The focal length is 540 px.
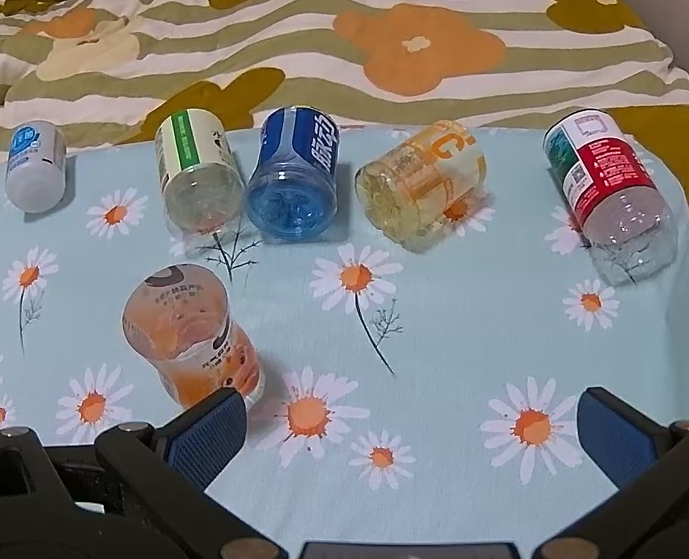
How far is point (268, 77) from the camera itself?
79.4 centimetres

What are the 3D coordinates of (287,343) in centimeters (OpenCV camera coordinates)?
(-3.7, 4.1, 35.0)

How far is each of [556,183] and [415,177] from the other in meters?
0.134

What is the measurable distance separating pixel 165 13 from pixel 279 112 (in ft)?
2.894

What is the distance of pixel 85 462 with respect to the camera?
8.5cm

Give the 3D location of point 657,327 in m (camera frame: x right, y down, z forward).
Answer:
(0.206, 0.033, 0.318)

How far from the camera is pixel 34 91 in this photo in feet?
3.042

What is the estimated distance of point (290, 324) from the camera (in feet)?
1.176

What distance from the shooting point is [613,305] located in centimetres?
33.6

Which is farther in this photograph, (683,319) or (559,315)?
(559,315)

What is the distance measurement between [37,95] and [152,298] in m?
0.914

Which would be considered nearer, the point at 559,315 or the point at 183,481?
the point at 183,481

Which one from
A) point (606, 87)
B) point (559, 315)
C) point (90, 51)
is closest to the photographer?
point (559, 315)

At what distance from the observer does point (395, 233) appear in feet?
1.264

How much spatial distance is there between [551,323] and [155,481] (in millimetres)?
307

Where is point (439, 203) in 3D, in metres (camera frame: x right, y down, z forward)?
(0.064, -0.052, 0.365)

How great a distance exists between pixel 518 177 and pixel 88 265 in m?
0.356

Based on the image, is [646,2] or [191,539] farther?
[646,2]

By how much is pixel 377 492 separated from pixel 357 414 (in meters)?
0.049

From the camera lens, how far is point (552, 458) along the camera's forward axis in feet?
0.930

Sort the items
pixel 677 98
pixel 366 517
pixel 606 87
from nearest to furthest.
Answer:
pixel 366 517, pixel 677 98, pixel 606 87

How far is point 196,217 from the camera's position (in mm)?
392

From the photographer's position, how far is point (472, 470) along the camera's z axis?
0.287m
